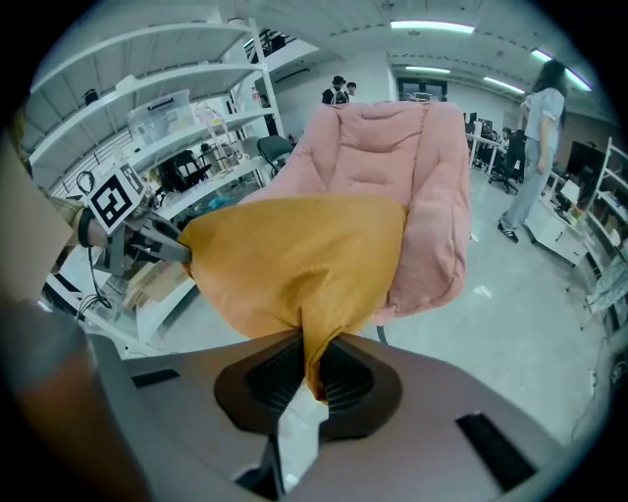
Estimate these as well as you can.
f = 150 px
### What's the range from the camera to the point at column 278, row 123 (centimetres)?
105.6cm.

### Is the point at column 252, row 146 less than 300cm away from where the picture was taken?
yes

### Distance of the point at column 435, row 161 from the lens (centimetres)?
33.3cm from the camera.

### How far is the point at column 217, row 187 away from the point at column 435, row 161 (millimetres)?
About 1191mm.

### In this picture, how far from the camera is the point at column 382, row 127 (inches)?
About 17.8in.

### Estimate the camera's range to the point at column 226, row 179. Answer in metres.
It's roughly 0.906m from the lens.

